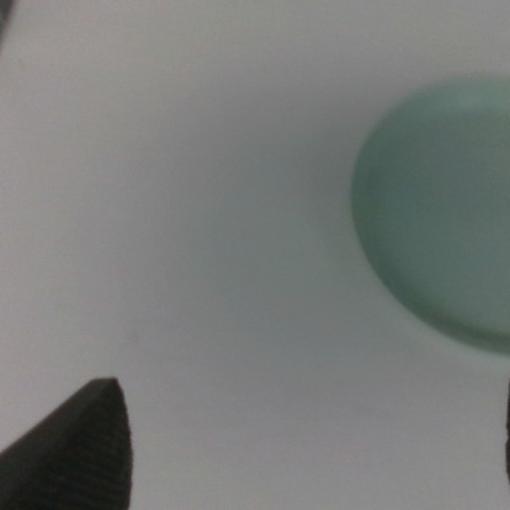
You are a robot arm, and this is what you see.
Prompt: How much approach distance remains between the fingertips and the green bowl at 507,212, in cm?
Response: 27.9 cm

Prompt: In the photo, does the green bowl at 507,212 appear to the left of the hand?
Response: No

